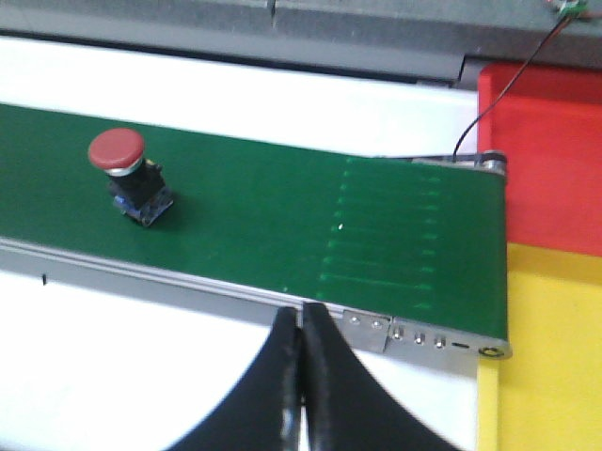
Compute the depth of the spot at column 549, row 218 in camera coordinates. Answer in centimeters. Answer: 44.1 centimeters.
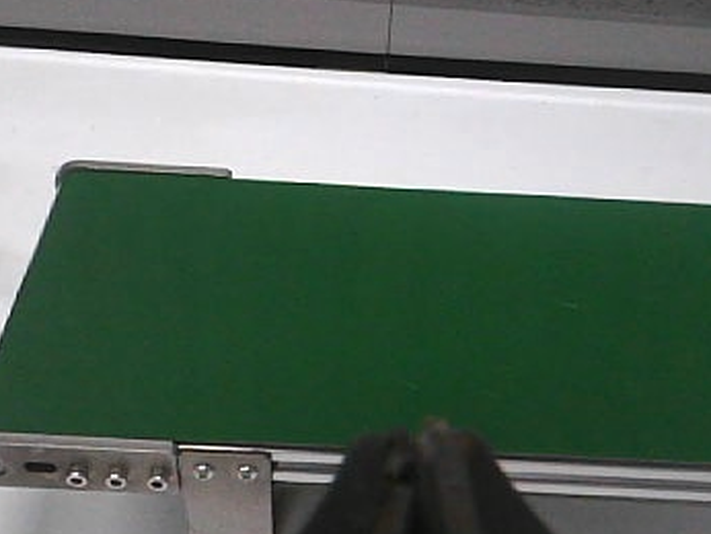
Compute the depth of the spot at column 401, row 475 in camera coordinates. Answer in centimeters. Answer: 10.6 centimeters.
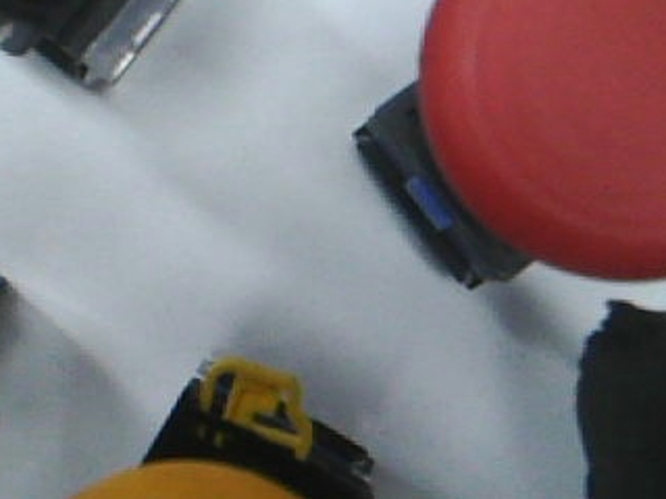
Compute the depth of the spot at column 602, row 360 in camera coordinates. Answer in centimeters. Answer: 12.1 centimeters.
